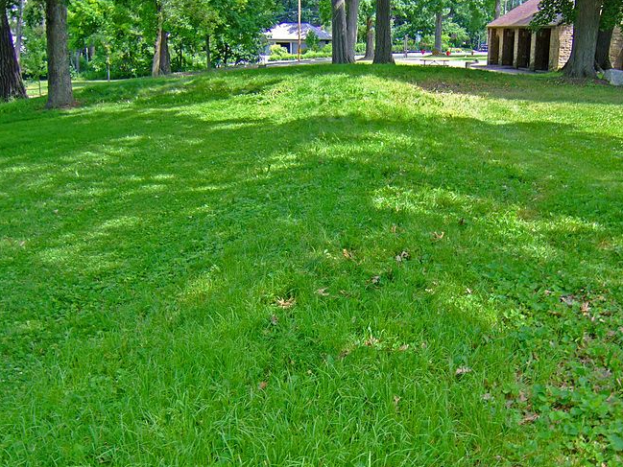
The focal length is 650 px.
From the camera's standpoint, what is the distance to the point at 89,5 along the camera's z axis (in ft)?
122

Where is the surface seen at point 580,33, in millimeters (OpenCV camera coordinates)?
(8601, -6417, 20798)

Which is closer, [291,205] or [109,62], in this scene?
[291,205]

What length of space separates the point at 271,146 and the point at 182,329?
6.27 metres

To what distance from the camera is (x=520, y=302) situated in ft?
14.8

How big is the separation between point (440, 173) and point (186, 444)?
220 inches

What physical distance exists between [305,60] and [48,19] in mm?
37175

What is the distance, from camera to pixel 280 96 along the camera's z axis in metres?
15.7

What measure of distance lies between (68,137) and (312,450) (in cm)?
1140

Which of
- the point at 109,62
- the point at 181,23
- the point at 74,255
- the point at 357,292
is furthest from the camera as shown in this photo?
the point at 109,62

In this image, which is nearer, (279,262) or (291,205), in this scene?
(279,262)

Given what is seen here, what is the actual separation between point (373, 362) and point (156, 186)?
18.6ft

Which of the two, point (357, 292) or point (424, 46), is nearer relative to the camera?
point (357, 292)

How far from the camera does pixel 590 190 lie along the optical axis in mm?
7156

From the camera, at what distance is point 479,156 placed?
8.89 m

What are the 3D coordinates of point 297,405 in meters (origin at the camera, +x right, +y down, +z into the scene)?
(-0.08, 0.91, 3.44)

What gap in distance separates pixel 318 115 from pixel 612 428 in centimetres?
1028

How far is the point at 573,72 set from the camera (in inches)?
838

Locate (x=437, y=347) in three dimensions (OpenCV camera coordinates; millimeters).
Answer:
(768, 698, 3947)

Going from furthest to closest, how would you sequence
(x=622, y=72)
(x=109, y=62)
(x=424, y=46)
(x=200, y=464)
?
(x=424, y=46) > (x=109, y=62) > (x=622, y=72) > (x=200, y=464)

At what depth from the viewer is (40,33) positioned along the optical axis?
34184 mm

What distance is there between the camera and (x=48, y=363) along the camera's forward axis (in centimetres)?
425

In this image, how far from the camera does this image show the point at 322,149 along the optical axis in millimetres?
9469
